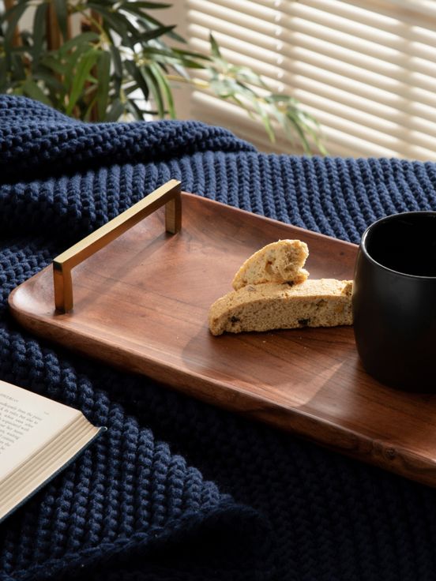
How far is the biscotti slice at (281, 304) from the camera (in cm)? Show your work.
Edge pixels: (209, 312), (351, 300)
Physical size ≈ 10.1 cm
Size in pixels = √((351 − 209)² + (312 − 300)²) = 143 px
Focal length ≈ 1650 px
Distance from the camera = focal length × physical size ÷ size in pixels = 1650 × 10.1 ÷ 143 = 116.5 cm
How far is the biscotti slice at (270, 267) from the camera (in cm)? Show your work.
Edge pixels: (232, 280), (308, 273)
Physical size ≈ 5.4 cm
Size in pixels = √((308 − 232)² + (280 − 273)²) = 76 px
Distance from the camera = focal length × physical size ÷ size in pixels = 1650 × 5.4 ÷ 76 = 117.2 cm
